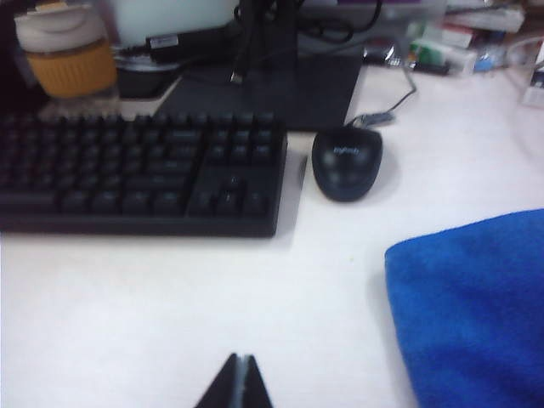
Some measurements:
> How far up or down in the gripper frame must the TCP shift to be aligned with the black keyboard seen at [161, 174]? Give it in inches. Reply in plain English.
The gripper's vertical error to the black keyboard seen at [161, 174], expressed in its own frame, is 2.0 in down.
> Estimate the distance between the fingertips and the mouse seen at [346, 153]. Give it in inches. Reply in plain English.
From the end effector fingertips to the mouse seen at [346, 153] it is 9.9 in.
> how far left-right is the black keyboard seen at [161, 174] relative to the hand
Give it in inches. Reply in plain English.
The off-center distance of the black keyboard seen at [161, 174] from the gripper centerline is 3.5 in to the left.
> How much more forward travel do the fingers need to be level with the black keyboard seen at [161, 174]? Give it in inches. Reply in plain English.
The black keyboard seen at [161, 174] lies ahead of the gripper tips, along the gripper axis, by 8.8 in.
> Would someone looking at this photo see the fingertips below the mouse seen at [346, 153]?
Yes.
